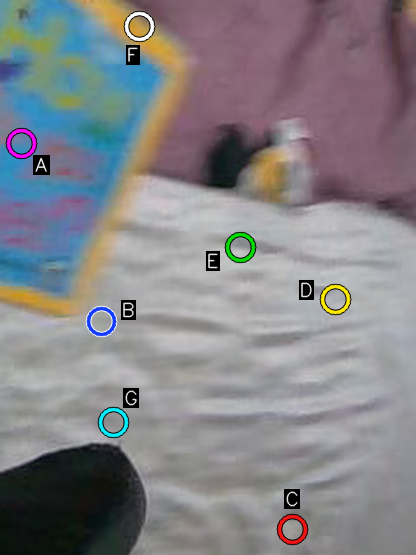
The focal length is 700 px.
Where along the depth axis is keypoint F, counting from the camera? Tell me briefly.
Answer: About 16.3 inches.
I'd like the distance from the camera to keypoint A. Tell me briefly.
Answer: I'd say 15.0 inches.
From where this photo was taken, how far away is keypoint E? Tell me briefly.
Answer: Looks like 23.2 inches.
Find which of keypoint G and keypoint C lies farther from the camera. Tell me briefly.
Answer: Keypoint C, by depth.
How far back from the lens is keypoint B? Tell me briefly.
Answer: Somewhere near 18.9 inches.
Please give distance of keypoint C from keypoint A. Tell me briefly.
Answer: Around 18.7 inches.
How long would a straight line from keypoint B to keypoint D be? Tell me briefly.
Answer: Best guess: 12.3 inches.
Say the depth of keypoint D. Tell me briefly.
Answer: Roughly 28.5 inches.
